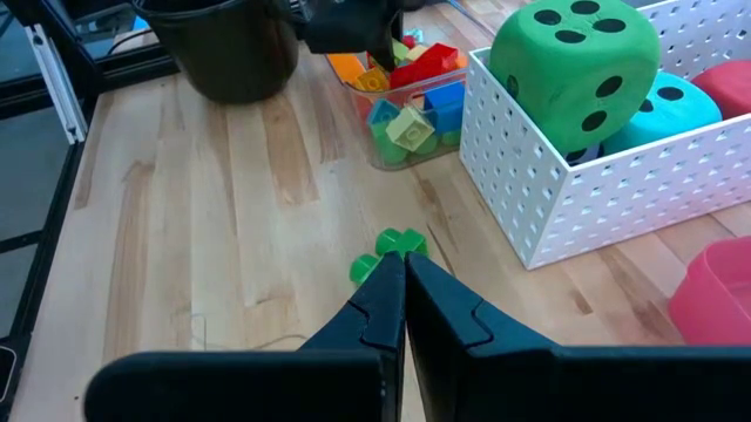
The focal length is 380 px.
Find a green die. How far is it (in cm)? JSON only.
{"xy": [575, 52], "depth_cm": 22.0}
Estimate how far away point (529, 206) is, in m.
0.28
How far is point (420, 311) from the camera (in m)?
0.08
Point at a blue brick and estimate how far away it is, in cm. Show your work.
Position in the image: (444, 99)
Endpoints: (441, 87), (453, 130)
Span in the image = sqrt((453 - 441)**2 + (130 - 87)**2) = 45 px
Real span ~ 4.3 cm
Distance = focal length * real span / span in the image = 380 * 4.3 / 45 = 36.3 cm
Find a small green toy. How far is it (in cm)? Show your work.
Position in the image: (405, 242)
Endpoints: (351, 267), (422, 235)
Span in the image = sqrt((422 - 351)**2 + (267 - 235)**2) = 78 px
Real span ~ 6.3 cm
Distance = focal length * real span / span in the image = 380 * 6.3 / 78 = 30.7 cm
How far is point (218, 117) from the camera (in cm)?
49.5
